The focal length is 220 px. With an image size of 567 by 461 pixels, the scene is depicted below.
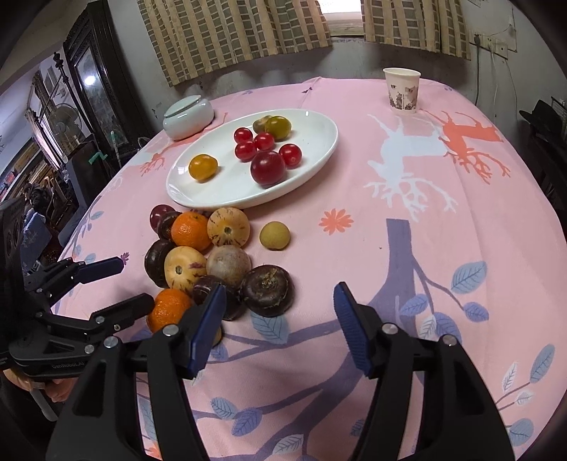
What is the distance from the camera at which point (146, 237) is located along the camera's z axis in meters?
0.272

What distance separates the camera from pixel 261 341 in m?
0.154

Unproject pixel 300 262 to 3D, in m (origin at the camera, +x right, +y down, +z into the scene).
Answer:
(0.017, 0.027, 0.191)

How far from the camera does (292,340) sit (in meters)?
0.150

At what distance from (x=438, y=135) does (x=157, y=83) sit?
1.547m

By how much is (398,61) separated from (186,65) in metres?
1.033

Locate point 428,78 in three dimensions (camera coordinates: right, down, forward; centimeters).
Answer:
(68.7, -71.1, 64.3)

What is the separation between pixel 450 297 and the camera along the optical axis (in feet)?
0.431

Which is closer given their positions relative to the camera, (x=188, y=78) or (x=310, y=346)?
(x=310, y=346)

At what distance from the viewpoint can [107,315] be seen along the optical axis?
10.5 centimetres

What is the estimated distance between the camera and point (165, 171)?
376 mm

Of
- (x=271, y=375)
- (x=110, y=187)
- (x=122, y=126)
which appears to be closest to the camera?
(x=271, y=375)

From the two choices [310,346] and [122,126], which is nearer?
[310,346]

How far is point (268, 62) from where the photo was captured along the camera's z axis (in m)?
0.840

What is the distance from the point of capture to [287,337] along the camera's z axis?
152 millimetres

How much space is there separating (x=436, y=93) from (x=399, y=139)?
30.7 centimetres

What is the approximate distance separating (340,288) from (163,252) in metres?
0.169
